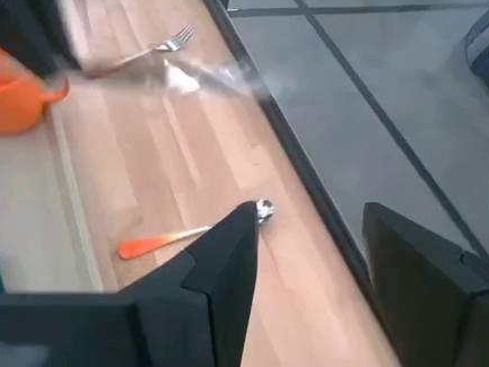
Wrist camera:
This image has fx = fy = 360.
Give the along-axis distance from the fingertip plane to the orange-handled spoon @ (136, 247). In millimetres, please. About 280 mm along the axis.
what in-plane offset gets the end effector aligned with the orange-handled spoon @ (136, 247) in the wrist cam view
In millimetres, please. You'd go 176 mm left and 196 mm down.
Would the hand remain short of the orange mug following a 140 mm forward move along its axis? yep
